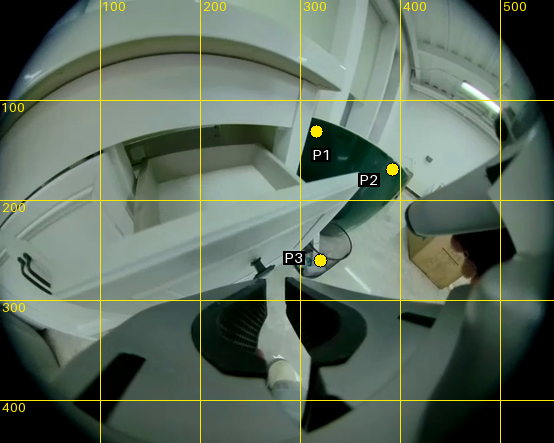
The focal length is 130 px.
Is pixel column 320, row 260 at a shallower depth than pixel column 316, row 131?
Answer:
no
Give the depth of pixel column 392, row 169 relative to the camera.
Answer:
approx. 31 cm
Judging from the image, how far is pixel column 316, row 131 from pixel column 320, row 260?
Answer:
approx. 61 cm
